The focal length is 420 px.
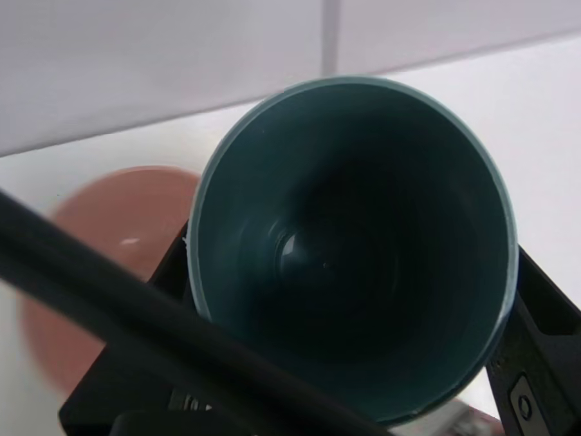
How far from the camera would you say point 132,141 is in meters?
0.36

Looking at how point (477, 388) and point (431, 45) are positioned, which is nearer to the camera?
point (477, 388)

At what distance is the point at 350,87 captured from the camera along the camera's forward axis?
0.09 meters

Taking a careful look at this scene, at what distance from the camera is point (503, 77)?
36.0 centimetres

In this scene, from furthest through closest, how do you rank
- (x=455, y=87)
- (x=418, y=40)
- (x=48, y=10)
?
1. (x=455, y=87)
2. (x=418, y=40)
3. (x=48, y=10)

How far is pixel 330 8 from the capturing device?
0.28 m

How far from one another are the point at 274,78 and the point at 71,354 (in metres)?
0.25

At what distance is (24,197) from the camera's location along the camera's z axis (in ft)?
1.17

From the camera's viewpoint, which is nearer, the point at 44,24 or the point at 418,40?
the point at 44,24

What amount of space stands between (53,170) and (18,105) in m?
0.07

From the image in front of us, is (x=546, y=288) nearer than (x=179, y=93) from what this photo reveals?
Yes

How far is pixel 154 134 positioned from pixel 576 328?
348 millimetres

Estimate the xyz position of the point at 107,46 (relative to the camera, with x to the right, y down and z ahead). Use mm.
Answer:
(-119, -112, 274)

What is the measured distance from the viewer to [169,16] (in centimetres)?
26.2

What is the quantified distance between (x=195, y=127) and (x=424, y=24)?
0.670ft

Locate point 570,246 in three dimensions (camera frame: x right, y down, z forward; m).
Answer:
(0.219, 0.023, 0.314)

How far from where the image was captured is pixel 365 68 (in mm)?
359

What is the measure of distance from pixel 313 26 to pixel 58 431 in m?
0.35

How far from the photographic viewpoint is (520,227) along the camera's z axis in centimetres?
32.2

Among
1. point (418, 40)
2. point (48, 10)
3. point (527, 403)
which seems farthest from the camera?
point (418, 40)

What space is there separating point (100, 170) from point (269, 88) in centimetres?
16.1

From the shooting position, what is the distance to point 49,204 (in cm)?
35.4

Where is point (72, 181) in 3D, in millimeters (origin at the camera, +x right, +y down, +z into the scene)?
(-186, -31, 358)
